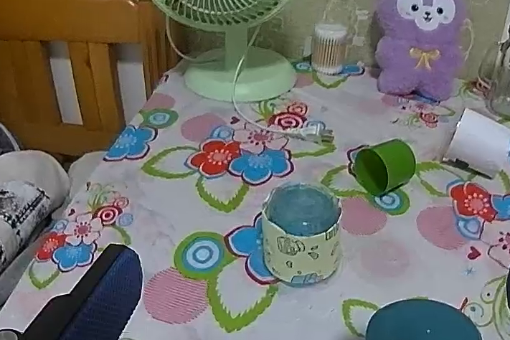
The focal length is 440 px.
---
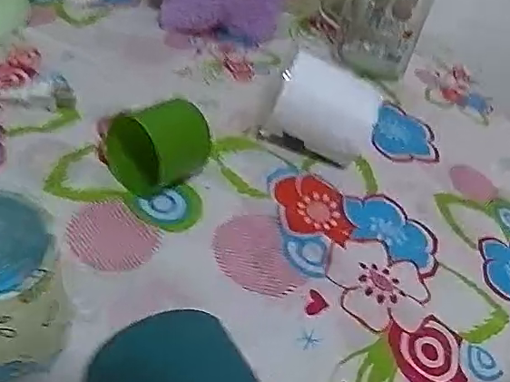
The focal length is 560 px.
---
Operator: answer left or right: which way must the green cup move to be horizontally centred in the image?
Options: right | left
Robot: right
